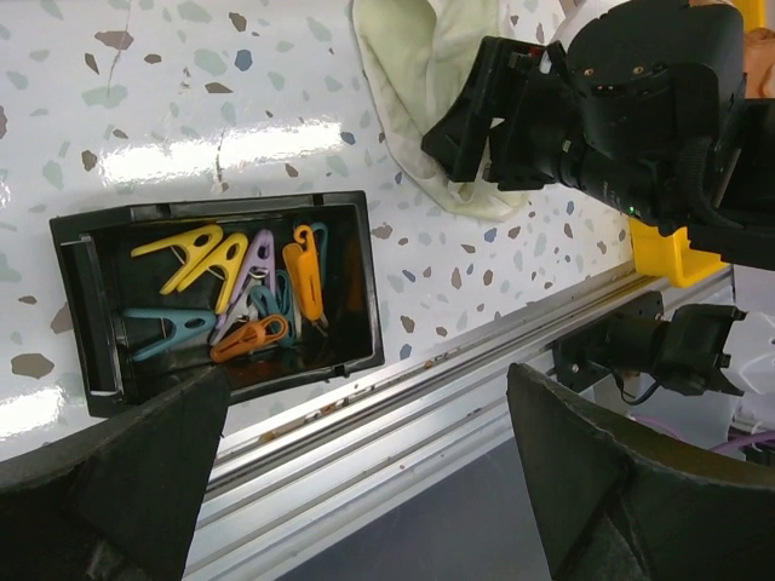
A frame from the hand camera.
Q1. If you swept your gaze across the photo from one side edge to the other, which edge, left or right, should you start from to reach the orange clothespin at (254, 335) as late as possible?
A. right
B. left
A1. A. right

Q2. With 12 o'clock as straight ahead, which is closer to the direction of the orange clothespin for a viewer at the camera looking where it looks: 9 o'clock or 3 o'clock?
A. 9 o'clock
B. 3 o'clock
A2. A. 9 o'clock

